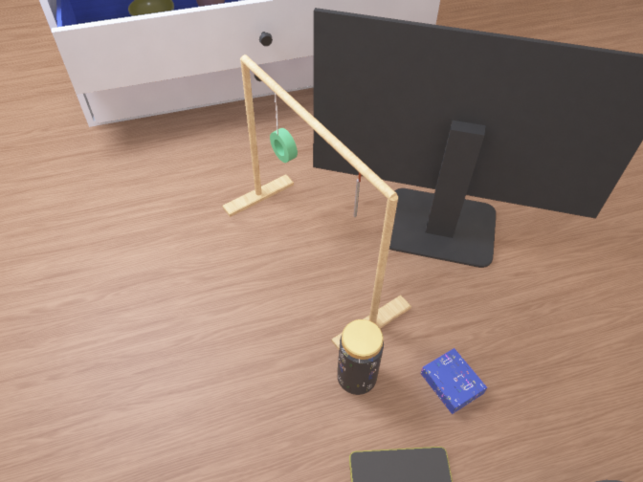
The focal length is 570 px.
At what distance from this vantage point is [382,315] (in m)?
1.033

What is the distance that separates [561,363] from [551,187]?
309 millimetres

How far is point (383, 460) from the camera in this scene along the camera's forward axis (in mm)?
878

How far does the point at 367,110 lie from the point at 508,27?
892 millimetres

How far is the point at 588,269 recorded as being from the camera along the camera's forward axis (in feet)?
3.667

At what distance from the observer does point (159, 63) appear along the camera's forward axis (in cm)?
115.7

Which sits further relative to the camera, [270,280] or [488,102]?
[270,280]

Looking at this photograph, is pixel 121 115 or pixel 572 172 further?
pixel 121 115

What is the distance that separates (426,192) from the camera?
122.5cm

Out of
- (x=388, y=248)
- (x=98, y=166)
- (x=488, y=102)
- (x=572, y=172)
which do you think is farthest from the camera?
(x=98, y=166)

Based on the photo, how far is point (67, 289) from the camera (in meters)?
1.072

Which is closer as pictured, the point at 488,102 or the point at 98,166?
the point at 488,102

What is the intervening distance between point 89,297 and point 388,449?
23.73 inches

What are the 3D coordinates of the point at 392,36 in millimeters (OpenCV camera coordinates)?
(108, -310, 869)

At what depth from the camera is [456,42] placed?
0.852 metres

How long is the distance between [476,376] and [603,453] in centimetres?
22.0

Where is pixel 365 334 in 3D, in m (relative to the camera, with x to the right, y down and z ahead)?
(0.066, 0.141, 0.862)

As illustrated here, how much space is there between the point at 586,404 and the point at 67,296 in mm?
932

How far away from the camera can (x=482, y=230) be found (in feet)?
3.810

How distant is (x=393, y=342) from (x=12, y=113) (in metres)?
1.070

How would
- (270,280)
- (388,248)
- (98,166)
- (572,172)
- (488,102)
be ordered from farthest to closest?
(98,166) → (270,280) → (572,172) → (488,102) → (388,248)

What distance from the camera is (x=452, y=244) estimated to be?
113.9 centimetres

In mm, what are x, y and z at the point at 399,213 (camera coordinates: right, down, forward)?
(162, -57, 1187)
